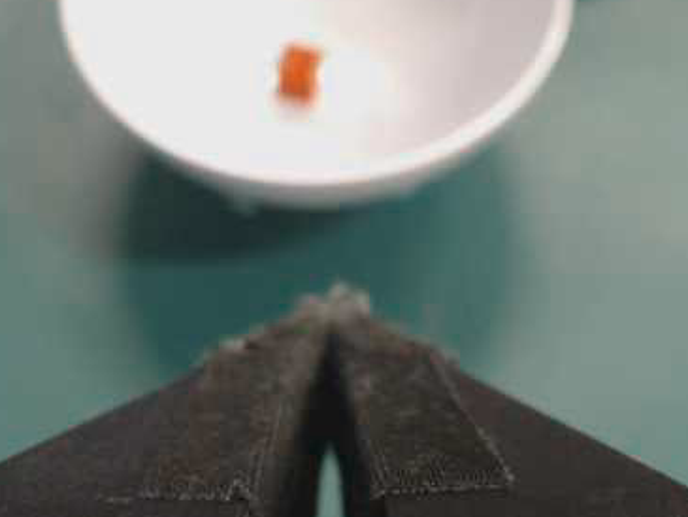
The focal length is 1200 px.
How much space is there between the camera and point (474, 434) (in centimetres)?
9.8

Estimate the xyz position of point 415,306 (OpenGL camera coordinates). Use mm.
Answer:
(17, -11, -279)

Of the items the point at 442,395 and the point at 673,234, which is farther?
the point at 673,234

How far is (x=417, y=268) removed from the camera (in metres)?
0.286

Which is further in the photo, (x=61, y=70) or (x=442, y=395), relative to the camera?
(x=61, y=70)

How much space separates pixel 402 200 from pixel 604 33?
85 millimetres

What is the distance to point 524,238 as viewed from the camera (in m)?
0.292

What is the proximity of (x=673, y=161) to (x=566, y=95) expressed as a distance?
34 millimetres

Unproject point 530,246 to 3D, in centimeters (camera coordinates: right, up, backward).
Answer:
(4.5, 0.3, -29.1)

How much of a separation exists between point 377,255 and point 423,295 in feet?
0.052

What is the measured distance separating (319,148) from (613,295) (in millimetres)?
81

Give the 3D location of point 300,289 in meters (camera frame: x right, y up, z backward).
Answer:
(-0.010, -0.007, -0.282)

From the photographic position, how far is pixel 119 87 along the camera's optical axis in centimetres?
26.7

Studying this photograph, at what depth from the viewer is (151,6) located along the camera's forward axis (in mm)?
293

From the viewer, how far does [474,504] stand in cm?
8.6

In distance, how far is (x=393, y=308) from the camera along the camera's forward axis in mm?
279

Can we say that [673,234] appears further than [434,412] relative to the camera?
Yes

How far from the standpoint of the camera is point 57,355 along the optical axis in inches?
10.63

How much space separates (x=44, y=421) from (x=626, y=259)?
140 mm

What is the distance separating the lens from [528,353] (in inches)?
10.67

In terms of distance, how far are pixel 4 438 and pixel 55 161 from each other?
0.270 ft
